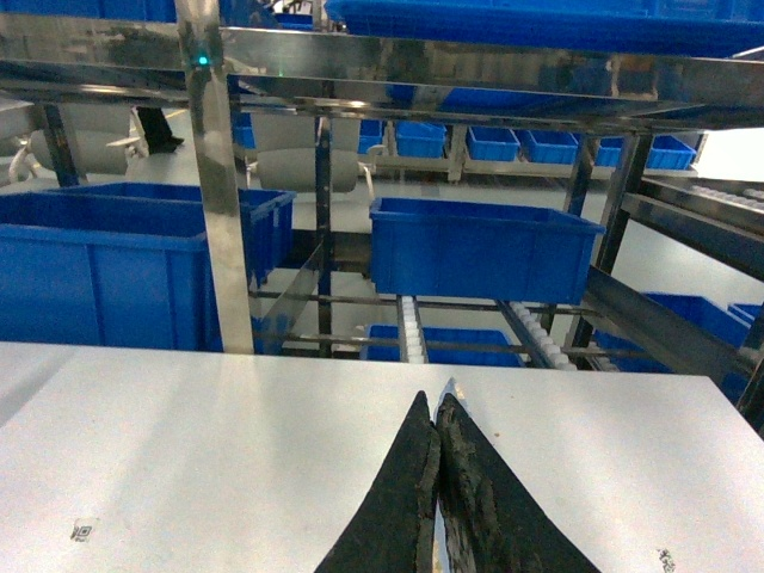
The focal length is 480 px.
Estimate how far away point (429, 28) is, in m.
0.419
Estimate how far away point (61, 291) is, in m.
0.610
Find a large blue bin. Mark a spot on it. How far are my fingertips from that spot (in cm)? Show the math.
Where the fingertips would meet: pixel (434, 405), depth ≈ 10.1 cm
Large blue bin: pixel (433, 247), depth ≈ 94.4 cm
Ahead = object depth − fingertip depth = 94.4 − 10.1 = 84.3 cm
Right of the fingertips ≈ 7.3 cm
Down from the fingertips ≈ -12.0 cm
Distance = √(ahead² + right² + down²) = √(84.3² + 7.3² + (-12.0)²) = 85.5 cm
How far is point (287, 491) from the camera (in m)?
0.408
